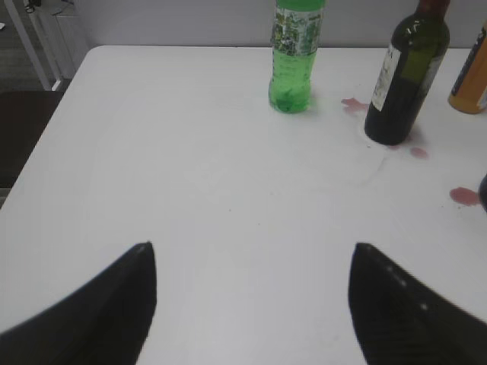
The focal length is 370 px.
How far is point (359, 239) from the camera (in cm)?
42.7
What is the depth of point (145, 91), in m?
0.622
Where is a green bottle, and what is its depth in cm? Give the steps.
Pixel: (291, 57)
Edge pixels: (272, 52), (315, 58)
Apparent size = √((315 - 272)² + (58 - 52)²) = 43 px
Actual size ≈ 6.1 cm
Depth = focal length × actual size / apparent size = 370 × 6.1 / 43 = 52.5 cm
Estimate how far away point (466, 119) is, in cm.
57.9
